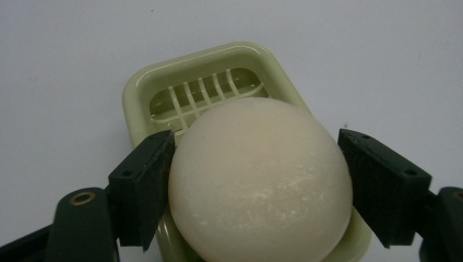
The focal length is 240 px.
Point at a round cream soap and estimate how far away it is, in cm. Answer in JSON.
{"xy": [261, 187], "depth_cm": 7.0}
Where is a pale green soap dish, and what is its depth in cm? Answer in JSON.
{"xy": [179, 86], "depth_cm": 13.6}
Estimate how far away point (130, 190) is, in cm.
6.4
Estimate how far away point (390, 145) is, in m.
0.15
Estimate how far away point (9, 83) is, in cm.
15.6
